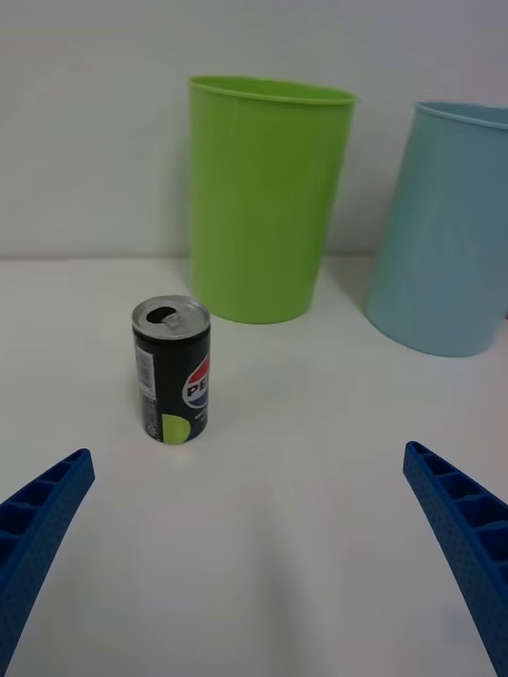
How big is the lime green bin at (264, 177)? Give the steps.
Physical size: about 26.5 cm
Edges: (272, 80), (272, 322)
Size in pixels = 322 - 80 = 242 px
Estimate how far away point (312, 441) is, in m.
0.329
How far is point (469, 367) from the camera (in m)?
0.435
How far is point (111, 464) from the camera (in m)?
0.296
